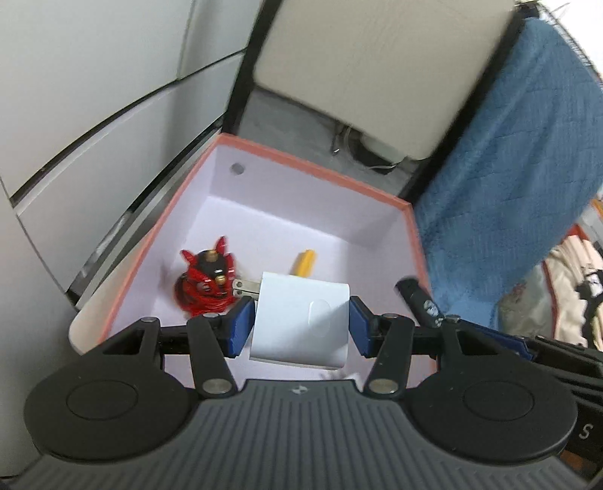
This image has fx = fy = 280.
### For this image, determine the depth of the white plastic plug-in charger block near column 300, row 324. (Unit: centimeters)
The white plastic plug-in charger block near column 300, row 324 has a depth from the camera of 13.3 centimeters.

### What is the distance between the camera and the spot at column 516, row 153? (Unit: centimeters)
The spot at column 516, row 153 has a depth from the camera of 33.4 centimeters.

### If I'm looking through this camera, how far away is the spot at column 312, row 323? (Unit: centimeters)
In this image, the depth of the spot at column 312, row 323 is roughly 13.4 centimeters.

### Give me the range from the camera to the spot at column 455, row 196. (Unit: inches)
The spot at column 455, row 196 appears at a camera distance of 15.9 inches.

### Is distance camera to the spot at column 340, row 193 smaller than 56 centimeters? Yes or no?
Yes.

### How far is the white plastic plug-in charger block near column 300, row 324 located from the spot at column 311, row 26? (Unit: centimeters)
The 3D distance between the white plastic plug-in charger block near column 300, row 324 and the spot at column 311, row 26 comes to 38.0 centimeters.

